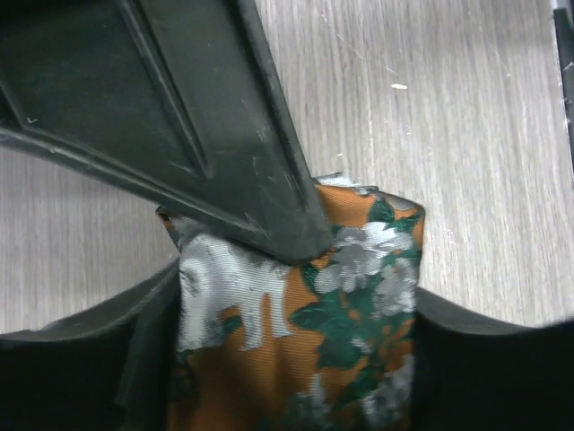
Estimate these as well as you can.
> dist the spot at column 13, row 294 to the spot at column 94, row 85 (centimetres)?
18.0 cm.
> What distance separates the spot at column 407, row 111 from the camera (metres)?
0.204 m.
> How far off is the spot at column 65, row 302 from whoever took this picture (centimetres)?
19.3 cm.
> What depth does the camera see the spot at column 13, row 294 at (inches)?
7.6 in.
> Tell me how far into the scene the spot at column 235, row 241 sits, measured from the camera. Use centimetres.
9.1 cm.
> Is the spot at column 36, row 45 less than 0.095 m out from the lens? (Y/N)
Y.
